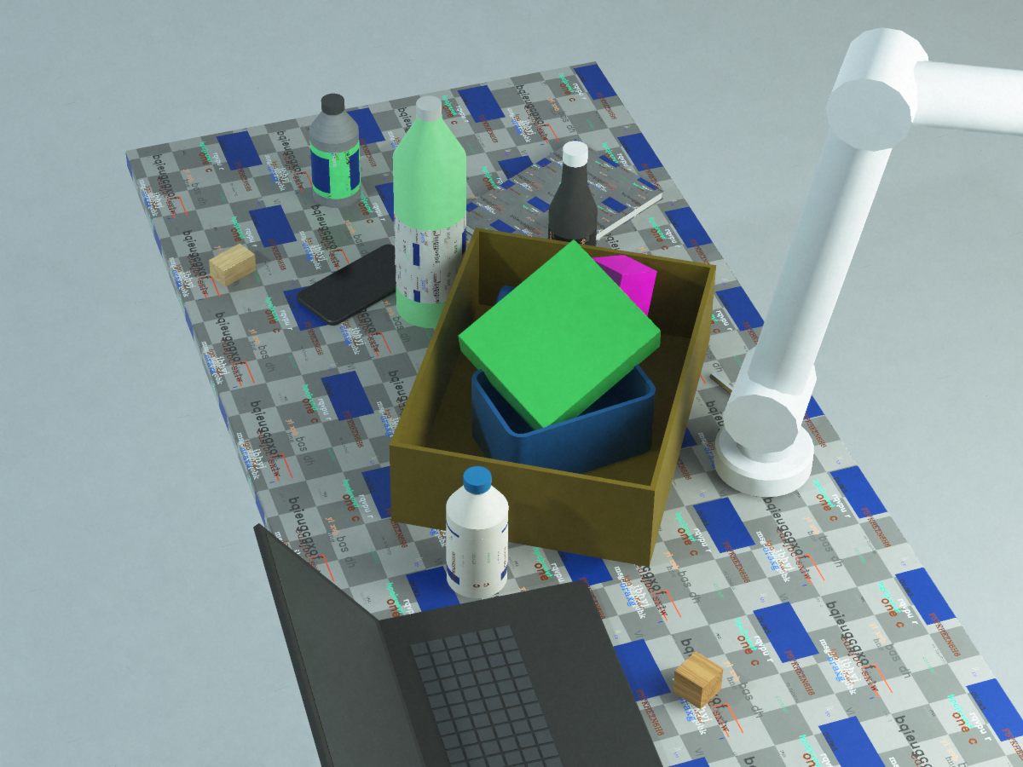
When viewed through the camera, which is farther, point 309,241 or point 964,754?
point 309,241

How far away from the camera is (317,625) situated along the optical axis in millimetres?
2476

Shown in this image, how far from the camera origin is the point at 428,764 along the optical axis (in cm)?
250.8

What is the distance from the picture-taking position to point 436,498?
274.3 cm

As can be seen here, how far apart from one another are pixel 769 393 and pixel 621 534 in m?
0.230

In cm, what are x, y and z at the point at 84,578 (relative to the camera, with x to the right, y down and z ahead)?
(-65.7, 30.0, 375.0)

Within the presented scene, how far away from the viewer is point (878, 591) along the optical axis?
8.897ft

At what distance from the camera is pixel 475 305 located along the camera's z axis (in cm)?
304.4

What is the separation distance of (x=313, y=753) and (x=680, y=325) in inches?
36.19

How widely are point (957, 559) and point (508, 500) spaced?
1299 millimetres

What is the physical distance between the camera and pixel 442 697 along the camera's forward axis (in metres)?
2.573

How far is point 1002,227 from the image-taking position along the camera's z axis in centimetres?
442.3

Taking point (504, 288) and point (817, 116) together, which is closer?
point (504, 288)

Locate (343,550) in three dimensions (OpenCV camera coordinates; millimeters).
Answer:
(-190, 188, 2749)

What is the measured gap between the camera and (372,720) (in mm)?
2447

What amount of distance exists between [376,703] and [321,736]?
0.190m

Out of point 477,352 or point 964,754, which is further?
point 477,352
